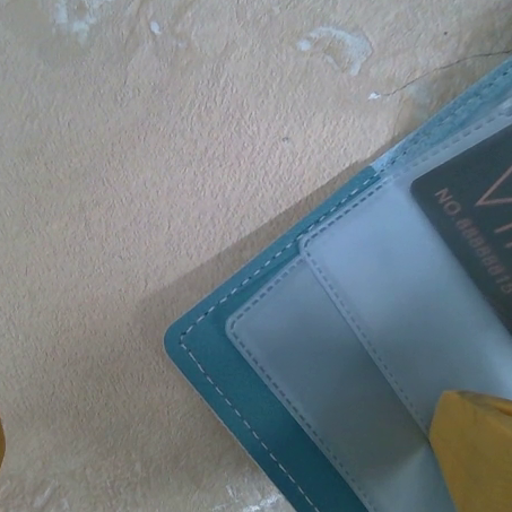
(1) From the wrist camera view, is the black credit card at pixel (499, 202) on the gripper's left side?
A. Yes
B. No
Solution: B. No
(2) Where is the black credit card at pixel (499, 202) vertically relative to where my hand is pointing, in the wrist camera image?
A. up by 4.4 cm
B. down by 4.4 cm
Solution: A. up by 4.4 cm
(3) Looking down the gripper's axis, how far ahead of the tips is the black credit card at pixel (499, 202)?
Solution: 1.2 cm
